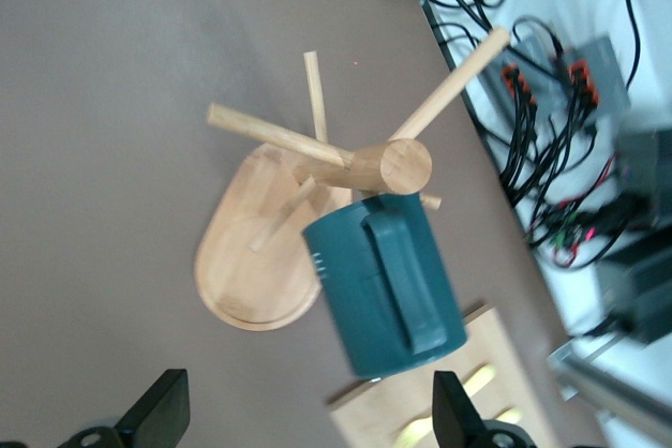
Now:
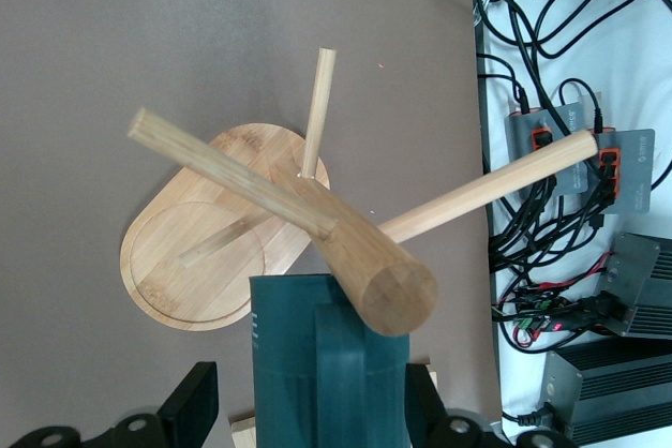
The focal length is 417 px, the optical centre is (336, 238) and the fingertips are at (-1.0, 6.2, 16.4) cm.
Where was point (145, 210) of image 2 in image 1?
[205, 238]
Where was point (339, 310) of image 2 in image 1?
[380, 212]
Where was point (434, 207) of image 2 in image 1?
[416, 116]
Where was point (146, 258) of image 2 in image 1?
[217, 278]
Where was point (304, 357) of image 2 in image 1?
[369, 260]
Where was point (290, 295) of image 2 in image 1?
[339, 220]
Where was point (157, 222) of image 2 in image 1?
[217, 245]
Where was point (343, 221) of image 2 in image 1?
[357, 150]
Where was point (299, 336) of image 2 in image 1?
[358, 247]
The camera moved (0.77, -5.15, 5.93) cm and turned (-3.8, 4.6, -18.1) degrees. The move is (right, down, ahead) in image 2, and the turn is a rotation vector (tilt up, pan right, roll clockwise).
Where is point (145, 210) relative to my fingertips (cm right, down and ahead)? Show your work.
In image 1: (205, 238)
Lens distortion: small
With the camera's turn undone = (205, 238) rotated by (3.8, -4.6, 18.1) degrees = (178, 163)
Disparity in y = 163 - 210 = -47 px
Pixels from centre = 163 - 238 = -75 px
Depth = (focal length × move down - pixels from centre × move ahead) / disparity = (417 × (-5.15) - (-75) × 5.93) / (-47) = (-2147.55 - (-444.75)) / (-47) = -1702.8 / (-47) = 36.2 cm
Right of the camera ≈ -16.8 cm
Down from the camera ≈ -2.4 cm
From the fingertips = (right, down, depth) - fingertips = (-16.8, -2.4, 36.2) - (-1.0, 6.2, 16.4) = (-15.8, -8.6, 19.8) cm
Between the fingers? no
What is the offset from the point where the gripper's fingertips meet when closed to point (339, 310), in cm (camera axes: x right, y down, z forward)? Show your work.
In image 1: (380, 212)
Lens distortion: small
With the camera's turn undone = (380, 212) rotated by (3.8, -4.6, 18.1) degrees = (357, 195)
Disparity in y = 195 - 310 = -115 px
Pixels from centre = 195 - 238 = -43 px
Depth = (focal length × move down - pixels from centre × move ahead) / disparity = (417 × (-5.15) - (-43) × 5.93) / (-115) = (-2147.55 - (-254.99)) / (-115) = -1892.56 / (-115) = 16.5 cm
Right of the camera = (x - centre x) × depth / focal length = (339 - 336) × 16.5 / 417 = 0.1 cm
Down from the camera = (y - centre y) × depth / focal length = (310 - 238) × 16.5 / 417 = 2.8 cm
From the fingertips = (right, down, depth) - fingertips = (0.1, 2.8, 16.5) - (-1.0, 6.2, 16.4) = (1.1, -3.4, 0.1) cm
Between the fingers? no
